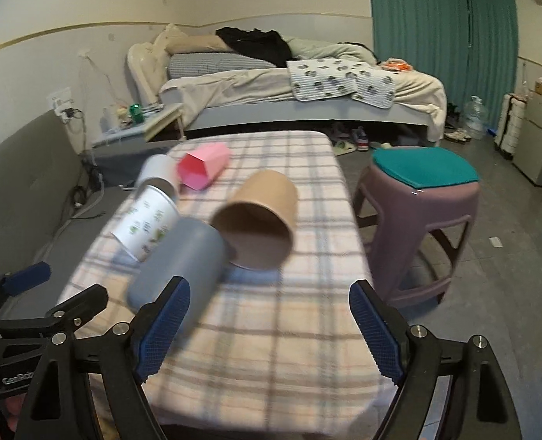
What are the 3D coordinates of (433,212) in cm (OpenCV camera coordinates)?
(34.9, -1.5, 43.2)

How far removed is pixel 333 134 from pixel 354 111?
34.7 cm

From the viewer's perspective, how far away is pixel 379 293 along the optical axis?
58.9 cm

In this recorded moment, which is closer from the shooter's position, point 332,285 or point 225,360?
point 225,360

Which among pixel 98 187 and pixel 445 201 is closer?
pixel 445 201

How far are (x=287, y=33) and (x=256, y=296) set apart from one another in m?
2.927

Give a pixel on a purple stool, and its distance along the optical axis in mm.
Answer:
(419, 219), 446 mm

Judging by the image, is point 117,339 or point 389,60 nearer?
point 117,339

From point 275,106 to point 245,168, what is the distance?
1096mm

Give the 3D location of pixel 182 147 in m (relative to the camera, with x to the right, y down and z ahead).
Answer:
(-0.231, -0.187, 0.575)

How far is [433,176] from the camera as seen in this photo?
45.2 cm

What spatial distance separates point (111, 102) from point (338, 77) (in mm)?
1396

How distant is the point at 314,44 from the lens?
63.32 inches

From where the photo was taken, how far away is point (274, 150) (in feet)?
1.620

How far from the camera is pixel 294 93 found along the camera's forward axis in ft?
4.278

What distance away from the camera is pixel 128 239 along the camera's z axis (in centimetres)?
24.8

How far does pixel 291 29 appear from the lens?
2.103 meters

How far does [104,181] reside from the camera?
87.5 centimetres
